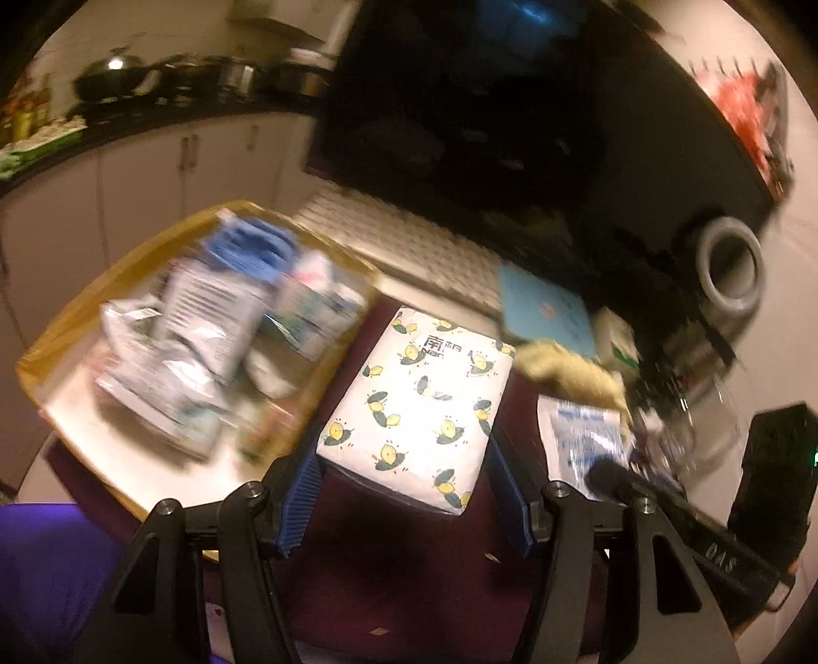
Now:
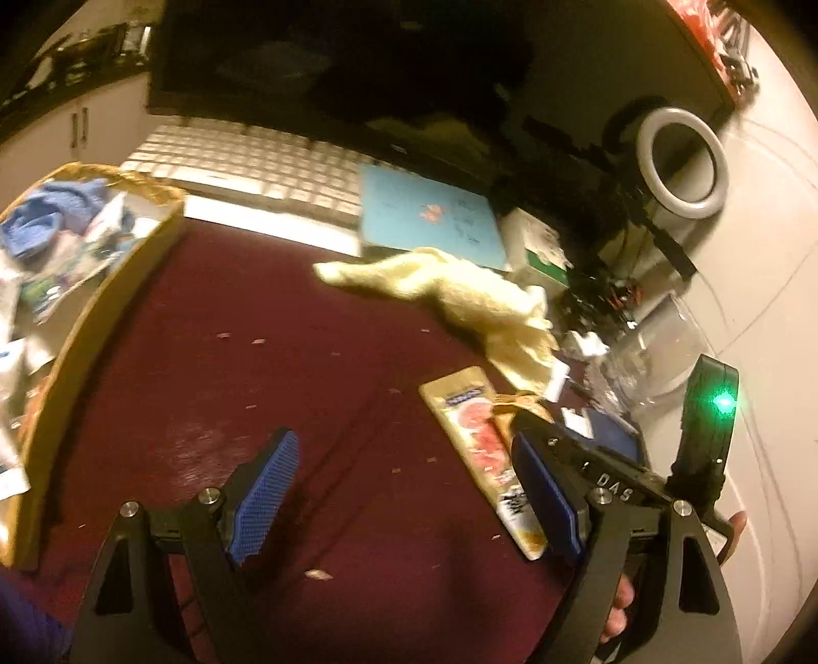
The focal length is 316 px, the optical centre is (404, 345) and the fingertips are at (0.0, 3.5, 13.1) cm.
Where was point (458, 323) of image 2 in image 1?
[567, 399]
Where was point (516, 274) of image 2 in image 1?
[604, 363]
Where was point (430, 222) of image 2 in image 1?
[546, 318]
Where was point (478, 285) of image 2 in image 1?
[584, 373]
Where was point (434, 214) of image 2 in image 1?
[549, 312]
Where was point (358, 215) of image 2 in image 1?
[500, 311]
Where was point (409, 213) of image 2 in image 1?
[533, 310]
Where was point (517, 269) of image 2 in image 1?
[605, 360]
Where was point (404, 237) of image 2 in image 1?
[531, 330]
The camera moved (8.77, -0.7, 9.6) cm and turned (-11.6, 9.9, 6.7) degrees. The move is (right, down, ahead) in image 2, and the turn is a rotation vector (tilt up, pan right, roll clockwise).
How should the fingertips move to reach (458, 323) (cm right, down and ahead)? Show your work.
In image 1: (567, 399)
Lens distortion: too large to triangulate
Depth ~ 27.1 cm
Right of the camera = (x - centre x) * depth / focal length = (458 - 404) * 27.1 / 316 = 4.6 cm
Down from the camera = (y - centre y) * depth / focal length = (323 - 345) * 27.1 / 316 = -1.9 cm
Offset = (right, down, depth) - fingertips = (4.6, -1.9, 27.1) - (0.0, 3.5, 13.1) = (4.6, -5.4, 14.0) cm
Between the fingers? no
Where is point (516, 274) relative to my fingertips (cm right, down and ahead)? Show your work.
In image 1: (604, 363)
Lens distortion: too large to triangulate
Depth ~ 33.1 cm
Right of the camera ~ 12.5 cm
Down from the camera ~ -7.9 cm
Offset = (right, down, depth) - fingertips = (12.5, -7.9, 33.1) - (0.0, 3.5, 13.1) = (12.5, -11.4, 20.0) cm
Between the fingers? no
